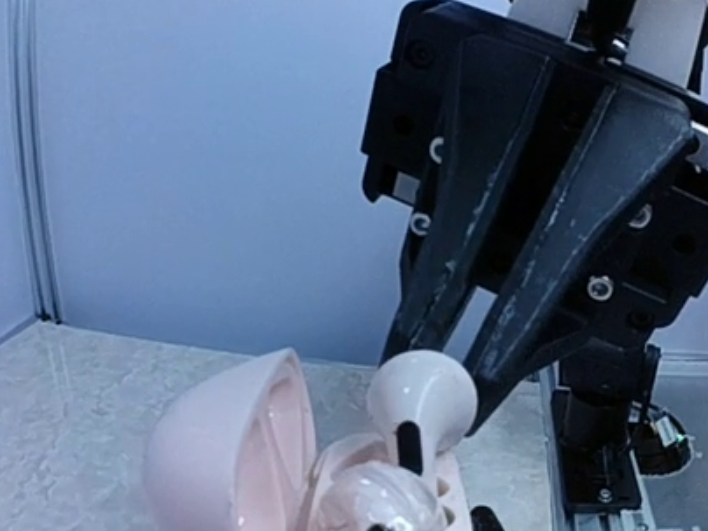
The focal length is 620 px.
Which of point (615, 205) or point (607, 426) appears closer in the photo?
point (615, 205)

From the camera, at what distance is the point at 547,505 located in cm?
49.2

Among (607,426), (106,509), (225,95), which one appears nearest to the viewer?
(106,509)

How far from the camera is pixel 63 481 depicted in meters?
0.511

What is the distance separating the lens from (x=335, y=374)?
0.726 meters

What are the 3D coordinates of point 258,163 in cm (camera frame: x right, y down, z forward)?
(-12.1, -12.8, 77.0)

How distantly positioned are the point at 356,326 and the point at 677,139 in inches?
27.84

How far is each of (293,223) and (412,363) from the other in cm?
70.7

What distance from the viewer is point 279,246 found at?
79.9 centimetres

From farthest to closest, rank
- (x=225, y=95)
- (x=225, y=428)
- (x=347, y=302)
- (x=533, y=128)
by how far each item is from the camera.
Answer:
(x=347, y=302)
(x=225, y=95)
(x=533, y=128)
(x=225, y=428)

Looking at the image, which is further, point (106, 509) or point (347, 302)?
point (347, 302)

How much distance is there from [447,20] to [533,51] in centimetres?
2.7

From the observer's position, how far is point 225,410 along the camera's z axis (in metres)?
0.075

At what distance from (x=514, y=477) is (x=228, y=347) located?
1.539 ft

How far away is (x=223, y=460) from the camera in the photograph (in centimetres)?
6.8

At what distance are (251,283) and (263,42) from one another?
0.314m

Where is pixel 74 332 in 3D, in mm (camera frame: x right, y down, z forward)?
(-393, 97, 811)

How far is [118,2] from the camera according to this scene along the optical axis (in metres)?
0.740

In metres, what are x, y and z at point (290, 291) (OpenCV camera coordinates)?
(-0.084, 0.035, 0.816)

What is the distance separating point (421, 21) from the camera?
0.148 meters

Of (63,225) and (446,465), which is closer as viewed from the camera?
(446,465)

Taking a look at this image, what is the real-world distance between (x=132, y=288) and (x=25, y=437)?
336 mm

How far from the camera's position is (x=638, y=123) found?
0.386 feet
